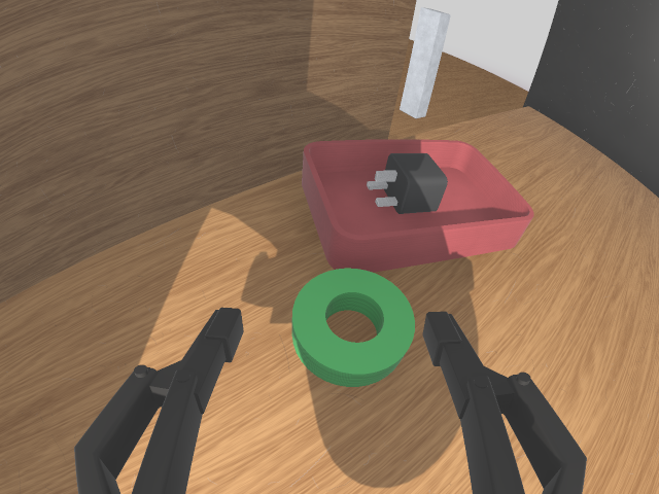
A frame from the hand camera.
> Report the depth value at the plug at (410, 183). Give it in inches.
approx. 9.5 inches
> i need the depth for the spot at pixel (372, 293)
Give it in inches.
approx. 7.5 inches
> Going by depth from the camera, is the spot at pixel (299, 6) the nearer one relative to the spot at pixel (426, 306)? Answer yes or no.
no
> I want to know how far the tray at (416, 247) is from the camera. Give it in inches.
approx. 8.6 inches
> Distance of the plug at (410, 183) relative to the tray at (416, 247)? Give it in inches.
approx. 2.0 inches
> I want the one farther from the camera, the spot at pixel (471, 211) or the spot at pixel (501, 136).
the spot at pixel (501, 136)
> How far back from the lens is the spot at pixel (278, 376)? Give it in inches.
approx. 6.7 inches
